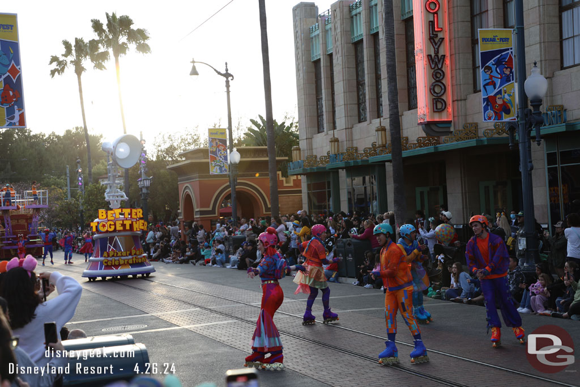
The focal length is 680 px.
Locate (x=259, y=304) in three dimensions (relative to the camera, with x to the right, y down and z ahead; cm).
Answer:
(-70, 253, 1554)

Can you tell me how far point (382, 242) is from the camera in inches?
379

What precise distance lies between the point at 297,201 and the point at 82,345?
4374 cm

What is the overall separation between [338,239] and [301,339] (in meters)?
9.38

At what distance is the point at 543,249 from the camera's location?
663 inches

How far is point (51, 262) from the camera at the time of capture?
39.2 m

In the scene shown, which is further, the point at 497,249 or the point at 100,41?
the point at 100,41

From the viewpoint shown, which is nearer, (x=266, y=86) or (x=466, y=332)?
(x=466, y=332)

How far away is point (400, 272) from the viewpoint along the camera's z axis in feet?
30.8

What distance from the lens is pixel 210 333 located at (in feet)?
39.6

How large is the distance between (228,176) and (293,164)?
461 inches

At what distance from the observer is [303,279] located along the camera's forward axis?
1249cm

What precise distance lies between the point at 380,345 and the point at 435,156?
15.7 meters

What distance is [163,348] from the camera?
10812 mm

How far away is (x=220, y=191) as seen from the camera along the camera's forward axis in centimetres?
4497

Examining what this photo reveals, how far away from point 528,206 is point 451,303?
9.04 ft

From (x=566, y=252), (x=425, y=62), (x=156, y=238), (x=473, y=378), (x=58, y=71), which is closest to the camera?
(x=473, y=378)

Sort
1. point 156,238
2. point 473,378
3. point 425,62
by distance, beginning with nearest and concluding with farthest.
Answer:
point 473,378
point 425,62
point 156,238

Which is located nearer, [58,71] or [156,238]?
[156,238]

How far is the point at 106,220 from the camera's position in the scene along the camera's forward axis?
82.5ft

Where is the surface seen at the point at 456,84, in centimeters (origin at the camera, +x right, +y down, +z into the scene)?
(575, -378, 2358)

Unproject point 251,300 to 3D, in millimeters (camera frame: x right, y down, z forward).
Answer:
(-937, 2571, 16469)

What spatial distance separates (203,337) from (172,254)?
23.3 m
